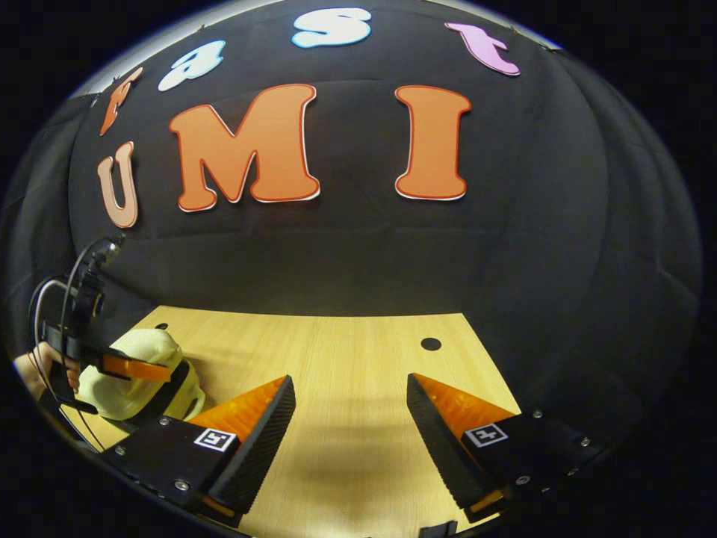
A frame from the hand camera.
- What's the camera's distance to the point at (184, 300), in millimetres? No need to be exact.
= 685
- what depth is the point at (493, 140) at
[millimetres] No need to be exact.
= 448
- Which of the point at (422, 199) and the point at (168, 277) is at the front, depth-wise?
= point at (422, 199)
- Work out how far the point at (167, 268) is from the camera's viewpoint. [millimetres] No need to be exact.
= 601
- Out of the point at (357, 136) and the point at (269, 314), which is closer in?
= point at (357, 136)
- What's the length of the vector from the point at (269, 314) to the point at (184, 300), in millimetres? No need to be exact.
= 337
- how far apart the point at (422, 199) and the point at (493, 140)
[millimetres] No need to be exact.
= 275
